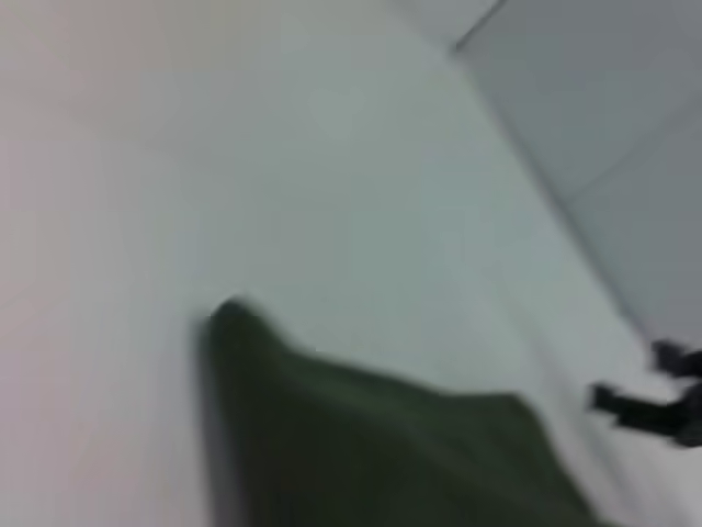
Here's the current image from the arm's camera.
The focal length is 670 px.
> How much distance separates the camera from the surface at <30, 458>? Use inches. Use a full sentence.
In camera coordinates, the surface at <30, 458> has a depth of 8.9 inches.
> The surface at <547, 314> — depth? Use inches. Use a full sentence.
In this image, the depth of the surface at <547, 314> is roughly 27.1 inches.
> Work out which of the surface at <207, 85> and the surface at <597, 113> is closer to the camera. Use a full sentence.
The nearer to the camera, of the surface at <207, 85> and the surface at <597, 113>, is the surface at <207, 85>.
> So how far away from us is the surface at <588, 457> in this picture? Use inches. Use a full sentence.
The z-distance from the camera to the surface at <588, 457> is 21.1 inches.
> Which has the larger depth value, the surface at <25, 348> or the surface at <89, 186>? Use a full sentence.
Comparing the surface at <25, 348> with the surface at <89, 186>, the object at greater depth is the surface at <89, 186>.
